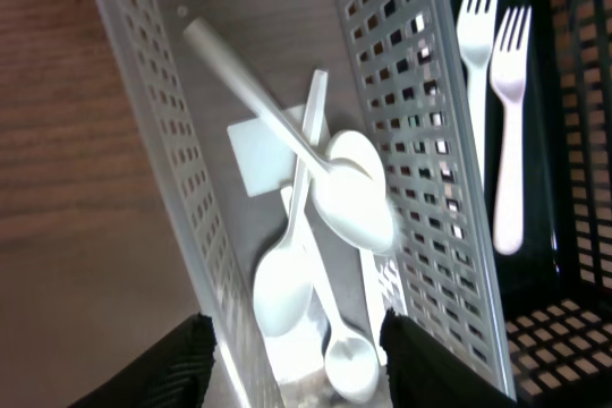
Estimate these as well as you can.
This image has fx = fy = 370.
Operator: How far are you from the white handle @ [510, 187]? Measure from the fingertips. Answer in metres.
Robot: 0.215 metres.
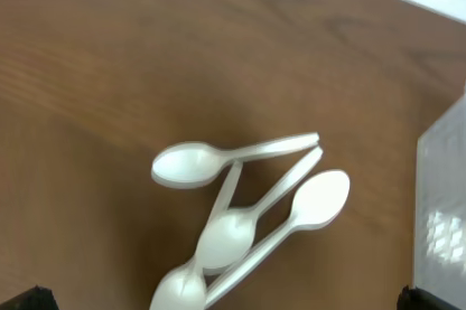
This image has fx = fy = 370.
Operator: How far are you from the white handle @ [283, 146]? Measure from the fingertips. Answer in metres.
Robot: 0.272 metres.
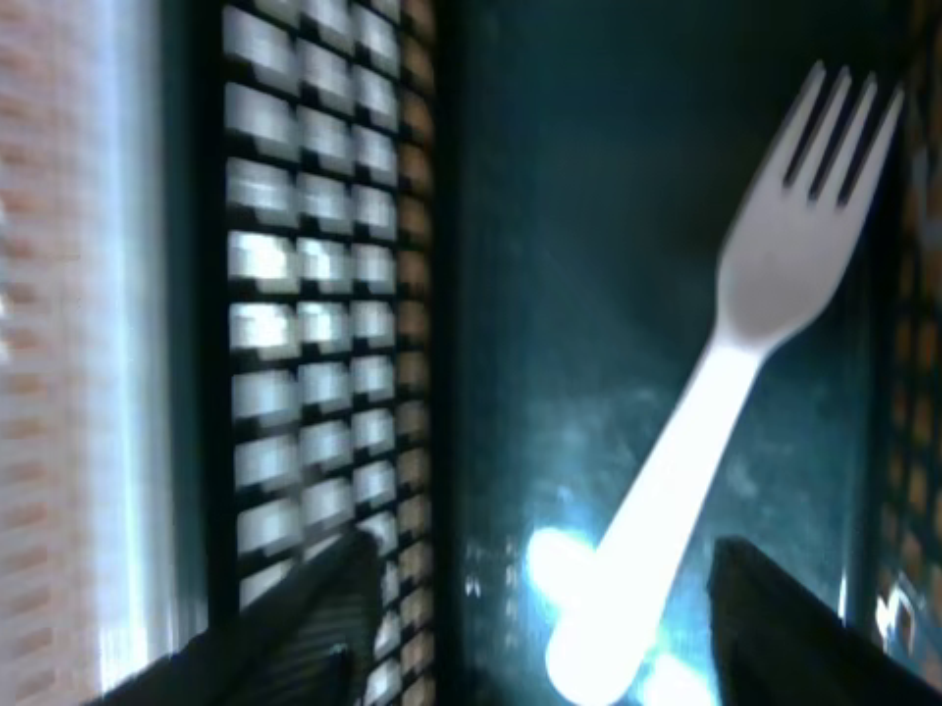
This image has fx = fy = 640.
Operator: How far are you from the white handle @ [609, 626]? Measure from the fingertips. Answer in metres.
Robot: 0.078 metres.
